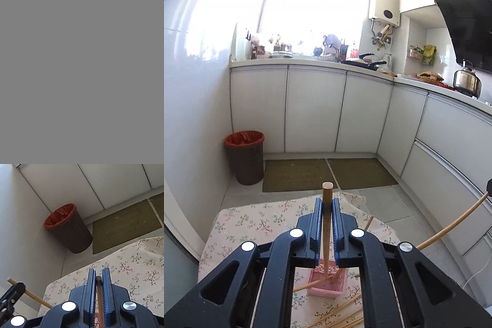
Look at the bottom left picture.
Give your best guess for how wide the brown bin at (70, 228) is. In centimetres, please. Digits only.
22.8
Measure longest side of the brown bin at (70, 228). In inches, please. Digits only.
14.6
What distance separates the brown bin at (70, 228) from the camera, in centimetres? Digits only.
107.1
